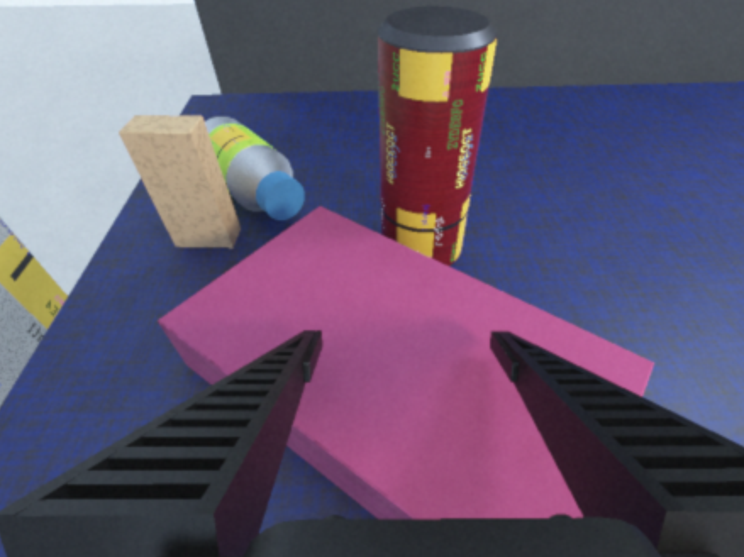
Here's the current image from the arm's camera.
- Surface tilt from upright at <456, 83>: 0 deg
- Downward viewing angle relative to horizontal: 45 deg
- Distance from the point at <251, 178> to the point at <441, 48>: 158 mm
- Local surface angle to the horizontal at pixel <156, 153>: 90 deg
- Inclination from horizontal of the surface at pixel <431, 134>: 90 deg
